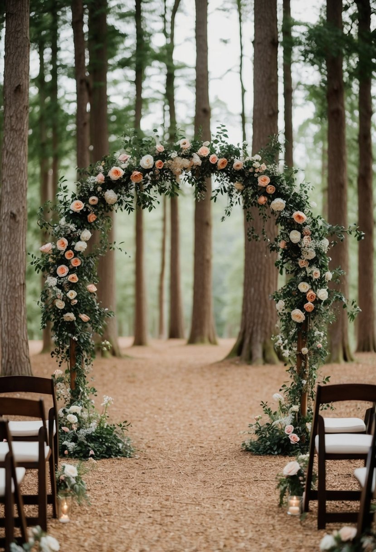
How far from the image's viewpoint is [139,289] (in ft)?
59.1

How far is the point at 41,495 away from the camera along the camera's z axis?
4.06 meters

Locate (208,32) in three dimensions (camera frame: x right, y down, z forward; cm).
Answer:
(54, -640, 1447)

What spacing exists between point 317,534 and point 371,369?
26.2ft

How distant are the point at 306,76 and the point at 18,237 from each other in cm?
880

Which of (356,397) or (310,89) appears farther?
(310,89)

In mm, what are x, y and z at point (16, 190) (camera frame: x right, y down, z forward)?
(-2802, -1386, 8953)

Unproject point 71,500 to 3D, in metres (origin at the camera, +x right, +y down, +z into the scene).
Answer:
(-1.00, 1.93, 4.75)

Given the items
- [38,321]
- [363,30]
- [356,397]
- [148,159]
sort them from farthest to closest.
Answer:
[38,321] → [363,30] → [148,159] → [356,397]

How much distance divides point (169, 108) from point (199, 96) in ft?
13.2

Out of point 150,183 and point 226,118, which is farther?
point 226,118

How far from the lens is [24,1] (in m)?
8.60

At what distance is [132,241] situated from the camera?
2981 cm

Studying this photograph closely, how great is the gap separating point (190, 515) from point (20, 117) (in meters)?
6.87

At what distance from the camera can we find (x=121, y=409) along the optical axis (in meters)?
9.04

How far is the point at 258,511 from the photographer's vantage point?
183 inches

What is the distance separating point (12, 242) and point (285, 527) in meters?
6.43

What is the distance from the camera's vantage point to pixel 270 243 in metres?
6.78

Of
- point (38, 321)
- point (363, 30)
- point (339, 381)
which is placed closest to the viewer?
point (339, 381)

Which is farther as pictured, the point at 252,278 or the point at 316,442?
the point at 252,278

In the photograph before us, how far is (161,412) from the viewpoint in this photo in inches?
354

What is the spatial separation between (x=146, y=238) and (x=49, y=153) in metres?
15.6

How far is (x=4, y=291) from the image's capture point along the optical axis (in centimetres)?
902
